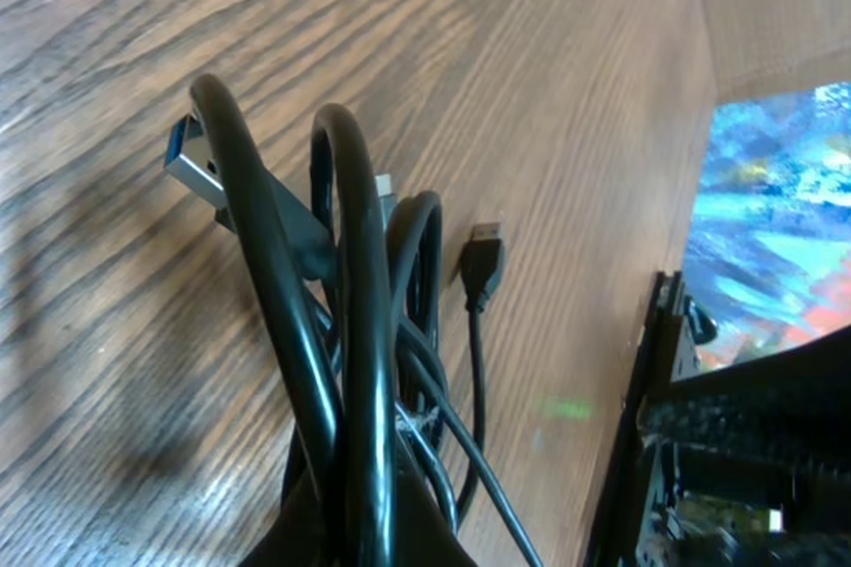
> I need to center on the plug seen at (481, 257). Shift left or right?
Right
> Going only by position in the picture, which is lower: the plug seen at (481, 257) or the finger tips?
The finger tips
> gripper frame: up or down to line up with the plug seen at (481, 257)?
Down
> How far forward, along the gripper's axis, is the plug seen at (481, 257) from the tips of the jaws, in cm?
14.5 cm
